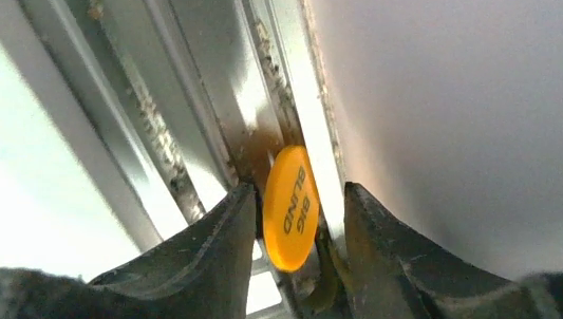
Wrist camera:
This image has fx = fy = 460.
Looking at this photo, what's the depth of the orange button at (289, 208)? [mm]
Approx. 174 millimetres.

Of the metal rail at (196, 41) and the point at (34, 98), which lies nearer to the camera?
The point at (34, 98).

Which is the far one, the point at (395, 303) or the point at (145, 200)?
The point at (145, 200).

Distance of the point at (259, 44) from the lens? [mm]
Approx. 159 millimetres.

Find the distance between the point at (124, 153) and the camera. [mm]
Approx. 134 millimetres.

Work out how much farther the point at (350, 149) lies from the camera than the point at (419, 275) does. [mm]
Approx. 109 millimetres.

